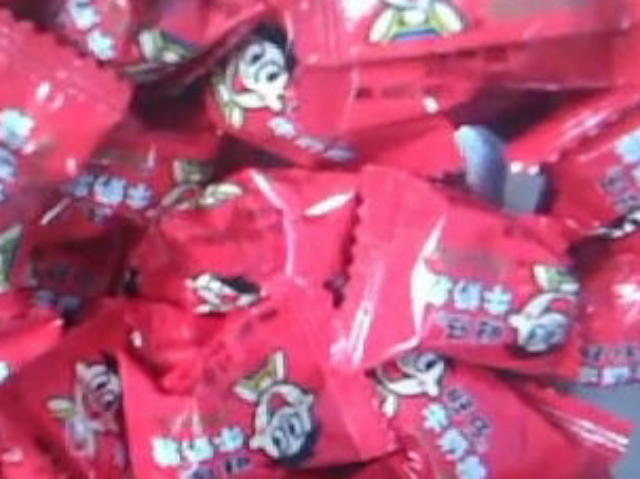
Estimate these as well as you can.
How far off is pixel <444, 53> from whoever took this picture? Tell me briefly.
About 13.4 cm from the camera.

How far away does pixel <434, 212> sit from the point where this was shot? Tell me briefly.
It's roughly 14.6 cm from the lens.

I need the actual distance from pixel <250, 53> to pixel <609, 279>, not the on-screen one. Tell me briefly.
roughly 6.4 cm

